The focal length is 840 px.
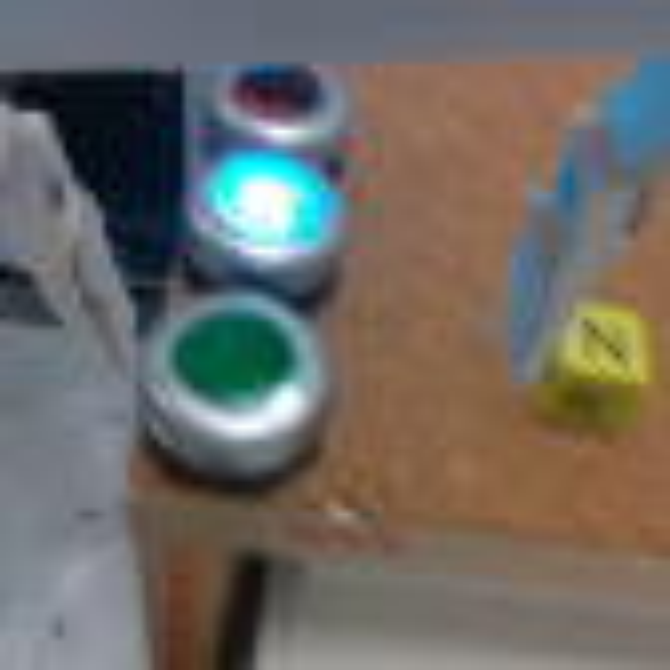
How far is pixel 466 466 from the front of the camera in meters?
0.329

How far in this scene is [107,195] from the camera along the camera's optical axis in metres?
1.971

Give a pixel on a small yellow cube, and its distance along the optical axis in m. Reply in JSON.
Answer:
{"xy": [594, 370], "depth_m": 0.324}

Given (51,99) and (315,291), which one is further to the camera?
(51,99)

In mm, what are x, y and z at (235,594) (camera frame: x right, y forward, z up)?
(-56, 443, -136)

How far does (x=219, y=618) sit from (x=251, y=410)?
174mm

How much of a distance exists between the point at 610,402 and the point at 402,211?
0.141m

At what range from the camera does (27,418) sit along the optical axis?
805 millimetres

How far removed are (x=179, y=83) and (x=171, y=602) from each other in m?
1.473

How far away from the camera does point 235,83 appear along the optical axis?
1.287ft

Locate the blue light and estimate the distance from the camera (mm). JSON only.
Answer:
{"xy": [267, 203], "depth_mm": 340}

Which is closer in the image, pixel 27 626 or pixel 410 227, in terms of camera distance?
pixel 410 227

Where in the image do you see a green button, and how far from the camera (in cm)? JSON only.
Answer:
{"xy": [235, 378], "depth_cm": 29.7}

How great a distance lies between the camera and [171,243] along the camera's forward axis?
195.2 centimetres

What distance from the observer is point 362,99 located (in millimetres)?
465

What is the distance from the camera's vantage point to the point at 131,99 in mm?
1741

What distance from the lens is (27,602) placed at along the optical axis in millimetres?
705

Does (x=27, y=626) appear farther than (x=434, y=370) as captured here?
Yes

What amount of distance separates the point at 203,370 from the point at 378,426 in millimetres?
78

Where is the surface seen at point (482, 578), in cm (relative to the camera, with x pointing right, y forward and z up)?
(5.7, 34.2, -9.9)

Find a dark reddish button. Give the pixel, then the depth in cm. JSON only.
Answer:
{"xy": [275, 99], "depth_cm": 38.7}
